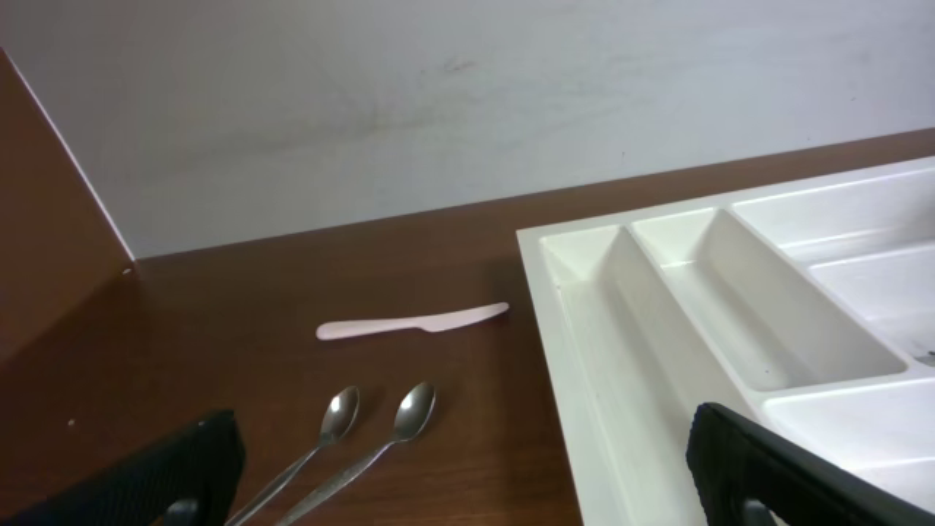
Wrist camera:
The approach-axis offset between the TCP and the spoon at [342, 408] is 18 centimetres.
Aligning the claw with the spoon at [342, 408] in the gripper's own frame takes 9 centimetres left and 17 centimetres down.
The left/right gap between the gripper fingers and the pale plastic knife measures 2 centimetres left.
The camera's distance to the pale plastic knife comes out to 41 centimetres.
